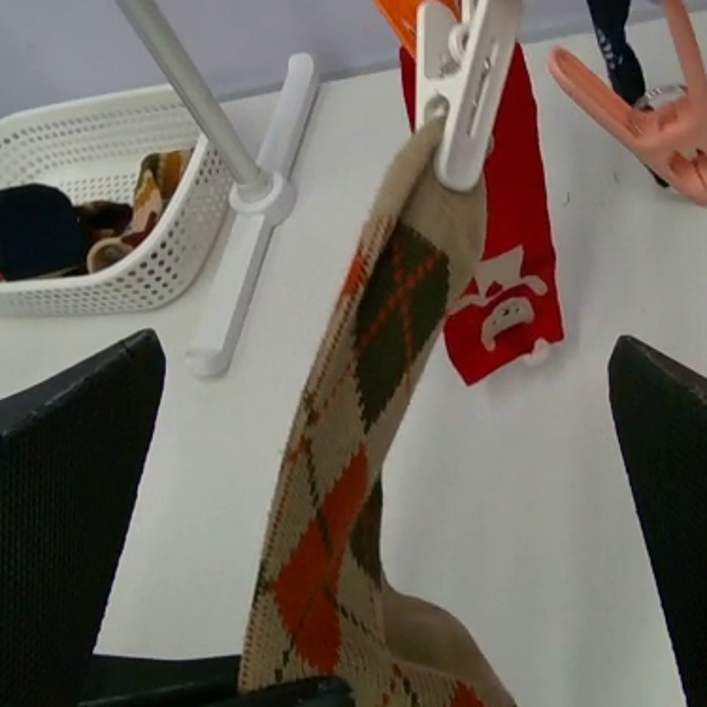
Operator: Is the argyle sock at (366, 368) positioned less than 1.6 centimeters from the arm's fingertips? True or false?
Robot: False.
